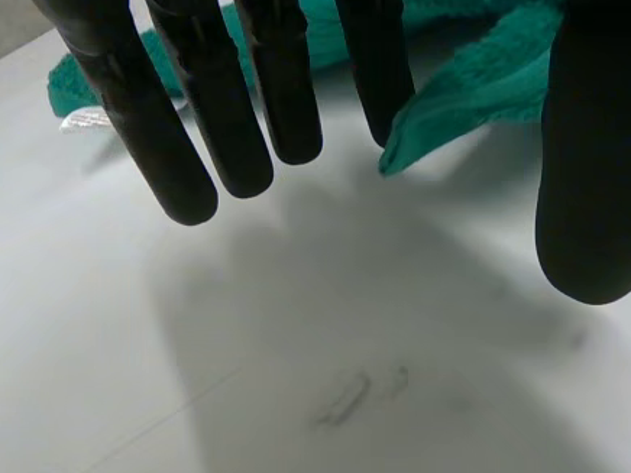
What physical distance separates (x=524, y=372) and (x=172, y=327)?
11.2cm

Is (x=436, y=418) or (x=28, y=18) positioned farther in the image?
(x=28, y=18)

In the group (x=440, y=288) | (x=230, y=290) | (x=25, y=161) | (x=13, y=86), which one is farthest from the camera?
(x=13, y=86)

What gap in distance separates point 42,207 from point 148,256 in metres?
0.107

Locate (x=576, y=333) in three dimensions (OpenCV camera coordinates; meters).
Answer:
(0.061, 0.023, 0.128)

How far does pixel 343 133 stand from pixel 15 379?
14.8 centimetres

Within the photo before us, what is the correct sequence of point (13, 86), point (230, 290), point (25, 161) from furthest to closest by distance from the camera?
point (13, 86), point (25, 161), point (230, 290)

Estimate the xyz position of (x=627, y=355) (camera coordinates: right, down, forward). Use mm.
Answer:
(69, 26, 119)

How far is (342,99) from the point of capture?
24.6 centimetres

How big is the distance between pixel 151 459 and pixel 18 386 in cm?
7.4

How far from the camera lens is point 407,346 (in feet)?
0.473

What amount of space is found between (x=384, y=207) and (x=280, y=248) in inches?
1.49

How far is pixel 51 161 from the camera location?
342mm

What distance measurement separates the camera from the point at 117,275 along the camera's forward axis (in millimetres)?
224

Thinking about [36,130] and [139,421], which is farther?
[36,130]

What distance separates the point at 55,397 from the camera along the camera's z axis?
18.7 cm

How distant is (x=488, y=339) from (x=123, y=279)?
0.142m

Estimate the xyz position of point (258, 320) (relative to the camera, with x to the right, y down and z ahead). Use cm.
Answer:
(-1.7, 2.5, 17.3)

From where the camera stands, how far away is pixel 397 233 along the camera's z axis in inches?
6.86

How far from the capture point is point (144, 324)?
0.640 ft

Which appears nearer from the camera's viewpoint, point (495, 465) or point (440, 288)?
point (495, 465)

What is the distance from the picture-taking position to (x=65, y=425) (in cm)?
17.5

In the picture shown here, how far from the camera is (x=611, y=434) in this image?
0.109m
